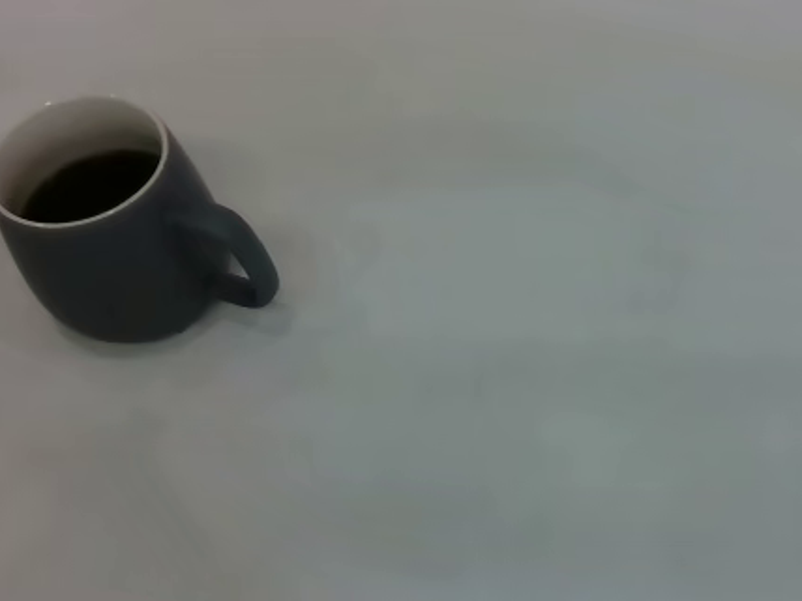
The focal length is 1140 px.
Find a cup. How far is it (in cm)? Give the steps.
Location: (107, 270)
Opposite edges: (40, 299), (196, 170)
Apparent size = √((196 - 40)² + (299 - 170)²) = 202 px
True size ≈ 9.9 cm
Distance = focal length × true size / apparent size = 1140 × 9.9 / 202 = 55.9 cm
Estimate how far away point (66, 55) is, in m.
0.68
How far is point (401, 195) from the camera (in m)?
0.63
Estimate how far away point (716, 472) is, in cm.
53.9
